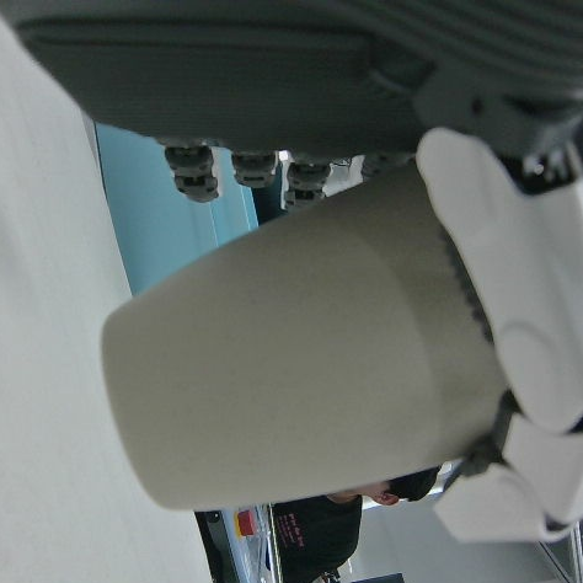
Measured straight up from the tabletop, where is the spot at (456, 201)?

7.0 inches

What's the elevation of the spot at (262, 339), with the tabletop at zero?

5.7 inches

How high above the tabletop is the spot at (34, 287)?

0.0 inches

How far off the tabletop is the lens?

6.1 inches

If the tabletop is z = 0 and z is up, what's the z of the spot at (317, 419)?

6.0 inches

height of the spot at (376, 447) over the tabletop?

6.4 inches

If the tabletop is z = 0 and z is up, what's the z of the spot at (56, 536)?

0.0 inches

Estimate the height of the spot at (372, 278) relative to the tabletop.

6.6 inches

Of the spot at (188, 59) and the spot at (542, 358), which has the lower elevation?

the spot at (188, 59)

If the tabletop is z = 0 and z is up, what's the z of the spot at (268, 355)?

5.7 inches

